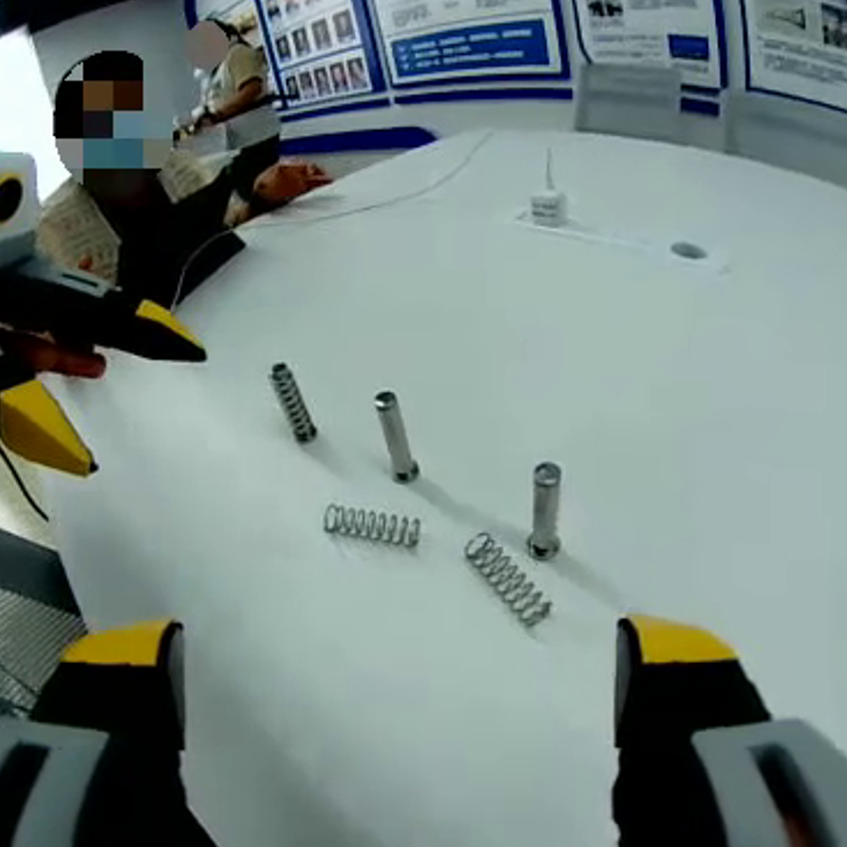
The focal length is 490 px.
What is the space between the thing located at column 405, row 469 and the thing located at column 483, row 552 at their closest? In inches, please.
About 2.2 inches
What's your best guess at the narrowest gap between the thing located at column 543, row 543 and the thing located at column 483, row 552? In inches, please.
About 0.4 inches
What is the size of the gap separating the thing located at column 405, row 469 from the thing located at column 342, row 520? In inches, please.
About 1.0 inches
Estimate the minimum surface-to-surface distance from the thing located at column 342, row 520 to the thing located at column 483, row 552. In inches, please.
About 1.0 inches
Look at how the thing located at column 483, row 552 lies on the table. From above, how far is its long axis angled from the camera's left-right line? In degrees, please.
About 59 deg
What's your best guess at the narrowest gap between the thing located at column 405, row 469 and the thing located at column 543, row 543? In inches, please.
About 3.1 inches
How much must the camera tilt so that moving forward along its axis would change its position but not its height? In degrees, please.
About 42 deg
